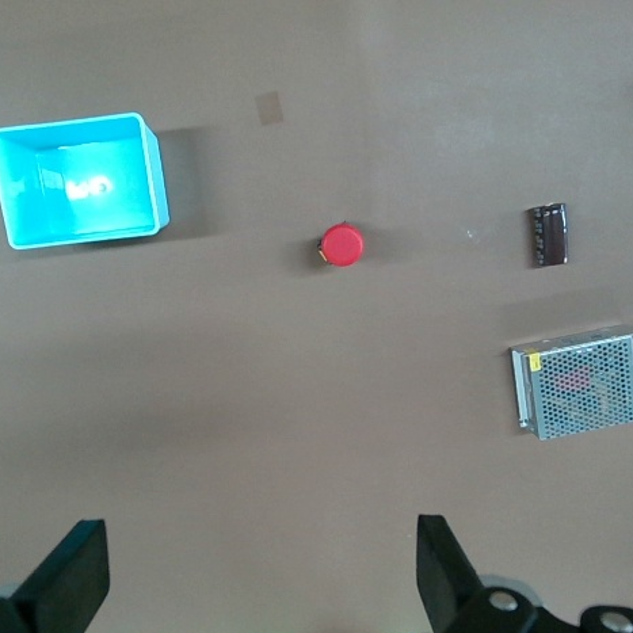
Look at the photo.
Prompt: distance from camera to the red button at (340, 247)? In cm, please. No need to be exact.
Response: 49 cm

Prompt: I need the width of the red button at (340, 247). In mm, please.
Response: 39 mm

